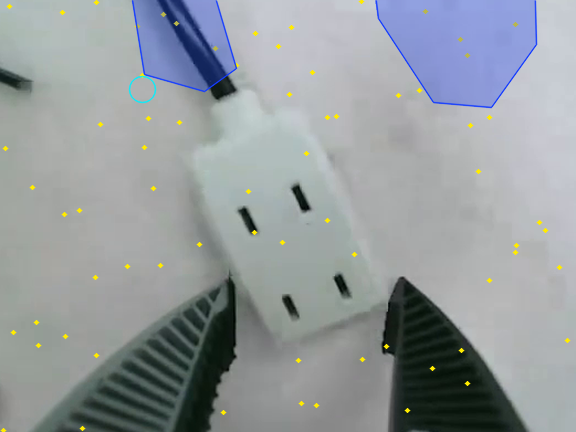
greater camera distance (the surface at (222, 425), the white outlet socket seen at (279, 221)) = the surface at (222, 425)
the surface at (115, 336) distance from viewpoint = 12.9 centimeters
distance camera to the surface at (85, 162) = 11.5 centimeters
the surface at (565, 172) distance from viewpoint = 11.9 centimeters
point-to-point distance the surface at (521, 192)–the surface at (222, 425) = 9.6 centimeters
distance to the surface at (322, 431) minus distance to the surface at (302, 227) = 2.5 centimeters
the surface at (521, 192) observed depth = 12.0 centimeters
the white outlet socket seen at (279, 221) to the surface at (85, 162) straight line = 4.8 centimeters
